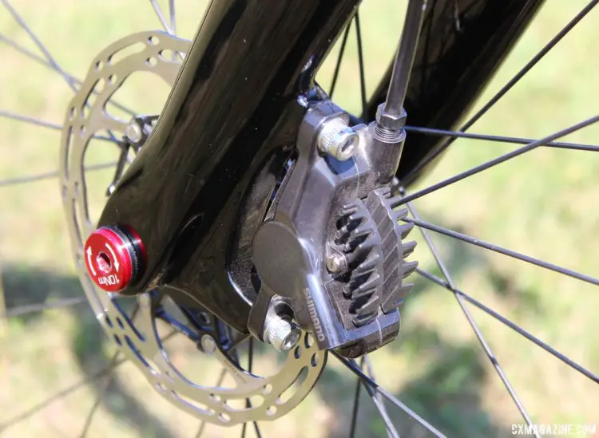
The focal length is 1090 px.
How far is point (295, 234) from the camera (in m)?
0.367
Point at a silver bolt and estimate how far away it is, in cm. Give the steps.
Location: (338, 139)
Edge pixels: (324, 122), (352, 155)
Size in the image = sqrt((352 - 324)^2 + (155 - 122)^2) = 43 px
Physical size ≈ 1.4 cm
Depth = focal length * physical size / size in the image = 1090 * 1.4 / 43 = 35.5 cm
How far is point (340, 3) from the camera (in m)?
0.353
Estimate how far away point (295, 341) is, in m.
0.392
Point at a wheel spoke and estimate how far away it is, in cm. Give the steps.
Location: (473, 321)
Edge pixels: (407, 205), (535, 435)
Size in the image = sqrt((535 - 407)^2 + (435 - 205)^2) = 263 px
Physical size ≈ 11.3 cm
Depth = focal length * physical size / size in the image = 1090 * 11.3 / 263 = 46.8 cm
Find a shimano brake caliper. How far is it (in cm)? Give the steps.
Location: (337, 236)
Edge pixels: (327, 346), (347, 114)
Size in the image = sqrt((347 - 327)^2 + (346 - 114)^2) = 233 px
Physical size ≈ 7.8 cm
Depth = focal length * physical size / size in the image = 1090 * 7.8 / 233 = 36.5 cm
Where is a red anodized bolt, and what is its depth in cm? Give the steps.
Location: (113, 258)
Edge pixels: (113, 291), (115, 226)
Size in the image = sqrt((115 - 113)^2 + (291 - 226)^2) = 65 px
Physical size ≈ 2.5 cm
Depth = focal length * physical size / size in the image = 1090 * 2.5 / 65 = 41.9 cm
